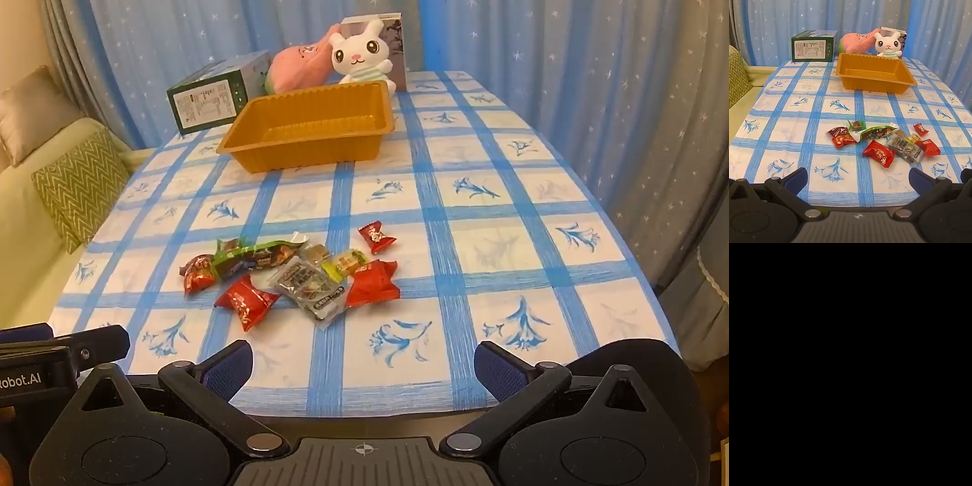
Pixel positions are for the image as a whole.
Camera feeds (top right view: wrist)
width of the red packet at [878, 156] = 3.5cm
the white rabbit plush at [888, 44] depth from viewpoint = 63.1cm
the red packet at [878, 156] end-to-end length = 6.1cm
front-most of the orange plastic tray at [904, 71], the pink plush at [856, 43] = the orange plastic tray
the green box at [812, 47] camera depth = 62.6cm
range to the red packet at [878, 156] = 30.8cm
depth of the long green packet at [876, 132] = 35.6cm
